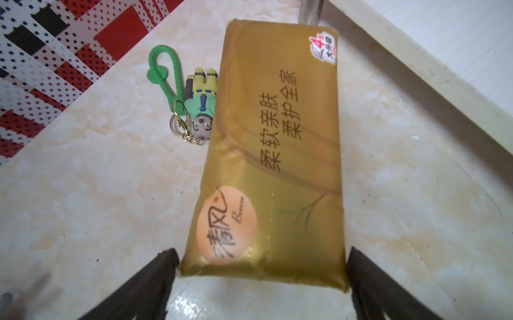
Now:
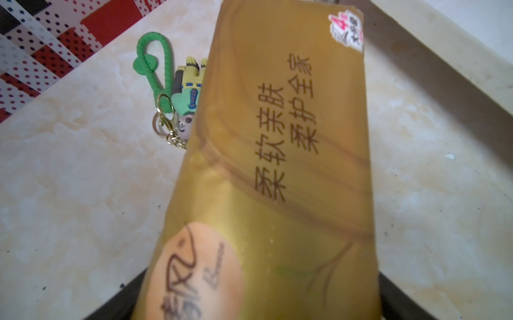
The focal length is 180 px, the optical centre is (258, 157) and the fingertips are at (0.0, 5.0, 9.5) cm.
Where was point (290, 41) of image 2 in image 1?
[281, 60]
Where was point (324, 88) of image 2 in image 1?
[305, 94]
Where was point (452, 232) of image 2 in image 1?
[415, 197]
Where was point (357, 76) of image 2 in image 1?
[331, 83]
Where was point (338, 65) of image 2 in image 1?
[316, 76]
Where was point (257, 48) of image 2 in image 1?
[255, 66]
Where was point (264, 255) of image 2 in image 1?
[268, 203]
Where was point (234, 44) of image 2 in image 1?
[238, 64]
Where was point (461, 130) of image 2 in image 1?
[425, 115]
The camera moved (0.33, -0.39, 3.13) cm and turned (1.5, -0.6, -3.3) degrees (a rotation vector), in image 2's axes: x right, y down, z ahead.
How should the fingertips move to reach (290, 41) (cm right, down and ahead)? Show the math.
Same point in image 1: (281, 60)
Lens distortion: small, but non-square pixels can throw off triangulation
Depth by eye: about 8.3 cm
Right of the camera: about 1.5 cm
Down from the camera: about -5.1 cm
Offset = (right, down, depth) - fingertips = (1.5, -5.1, 8.3) - (0.0, 5.0, 9.5) = (1.5, -10.1, -1.2) cm
Between the fingers? no
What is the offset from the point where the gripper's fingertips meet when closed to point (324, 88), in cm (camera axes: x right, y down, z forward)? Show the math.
Same point in image 1: (305, 94)
Lens distortion: small
With the camera's turn undone = (305, 94) rotated by (-1.5, 0.6, 3.3) degrees = (310, 102)
Parallax in x = 310 - 324 = -14 px
Pixels from centre = 310 - 258 = 52 px
Depth = (focal length * move right - pixels from centre * move ahead) / parallax = (180 * 0.33 - 52 * 3.13) / (-14) = (59.4 - 162.76) / (-14) = -103.36 / (-14) = 7.4 cm
Right of the camera = (x - centre x) * depth / focal length = (324 - 258) * 7.4 / 180 = 2.7 cm
Down from the camera = (y - centre y) * depth / focal length = (88 - 157) * 7.4 / 180 = -2.8 cm
Offset = (right, down, depth) - fingertips = (2.7, -2.8, 7.4) - (0.0, 5.0, 9.5) = (2.7, -7.8, -2.1) cm
Between the fingers? no
